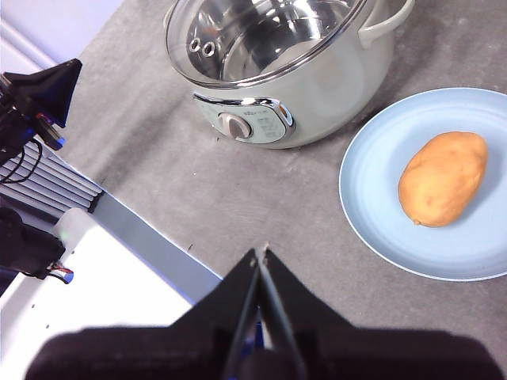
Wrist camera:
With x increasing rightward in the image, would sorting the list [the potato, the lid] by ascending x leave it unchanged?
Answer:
No.
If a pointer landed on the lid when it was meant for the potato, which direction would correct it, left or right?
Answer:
Right.
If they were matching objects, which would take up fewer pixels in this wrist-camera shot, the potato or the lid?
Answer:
The lid.
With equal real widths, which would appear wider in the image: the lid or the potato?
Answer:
The potato.
